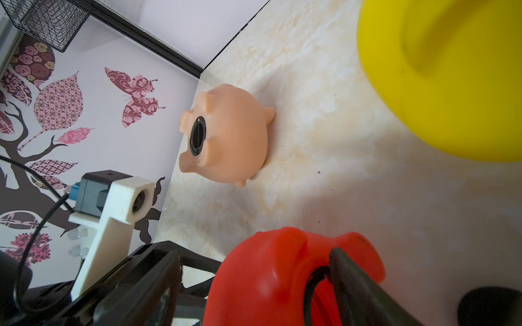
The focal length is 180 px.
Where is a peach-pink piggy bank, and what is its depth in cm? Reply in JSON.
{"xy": [223, 127], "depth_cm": 19.3}
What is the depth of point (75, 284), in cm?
13.8
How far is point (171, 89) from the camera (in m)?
0.675
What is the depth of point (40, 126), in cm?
46.8
